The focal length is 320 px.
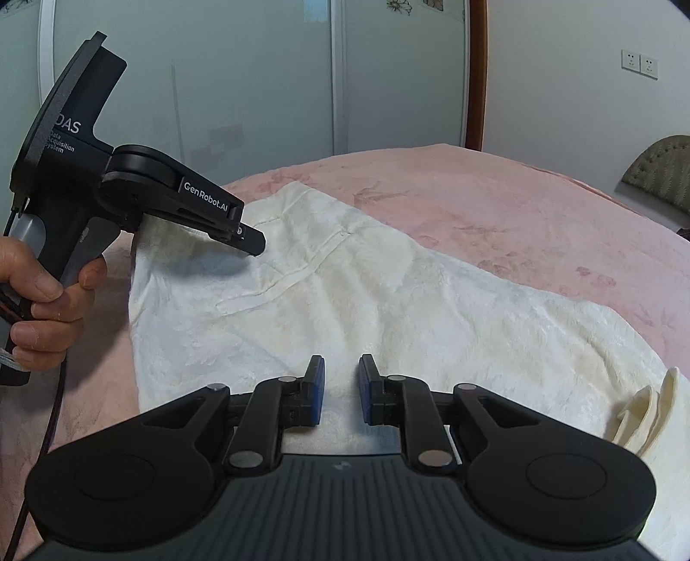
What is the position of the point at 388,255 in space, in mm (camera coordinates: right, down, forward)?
(28, -25, 212)

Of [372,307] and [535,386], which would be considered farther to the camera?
[372,307]

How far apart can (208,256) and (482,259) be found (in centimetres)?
21.7

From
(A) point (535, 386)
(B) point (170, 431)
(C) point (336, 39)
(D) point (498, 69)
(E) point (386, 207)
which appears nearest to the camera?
(B) point (170, 431)

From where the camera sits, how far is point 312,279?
203 mm

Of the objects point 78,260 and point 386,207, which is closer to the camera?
point 78,260

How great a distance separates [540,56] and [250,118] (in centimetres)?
125.6

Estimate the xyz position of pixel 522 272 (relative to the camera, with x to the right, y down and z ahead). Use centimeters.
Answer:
(14.7, -1.6, 24.0)

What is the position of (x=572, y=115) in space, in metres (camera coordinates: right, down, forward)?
(0.958, -0.748, 0.960)

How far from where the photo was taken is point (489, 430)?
65 mm

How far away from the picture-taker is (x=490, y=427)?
0.217 feet

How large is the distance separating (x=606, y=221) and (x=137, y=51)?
1.02m

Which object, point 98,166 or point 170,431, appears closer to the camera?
point 170,431

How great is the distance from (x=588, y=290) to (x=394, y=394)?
227 millimetres

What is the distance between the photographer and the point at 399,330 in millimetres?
163

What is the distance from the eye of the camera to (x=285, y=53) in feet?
2.46

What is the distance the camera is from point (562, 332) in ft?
0.50

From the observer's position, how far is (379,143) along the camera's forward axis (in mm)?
1156

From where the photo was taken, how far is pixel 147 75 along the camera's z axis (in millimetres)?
550

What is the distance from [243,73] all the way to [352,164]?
554mm

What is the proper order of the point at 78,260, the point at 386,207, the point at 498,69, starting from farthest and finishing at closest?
the point at 498,69 → the point at 386,207 → the point at 78,260

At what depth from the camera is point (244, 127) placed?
0.80 m

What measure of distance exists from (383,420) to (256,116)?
0.93m
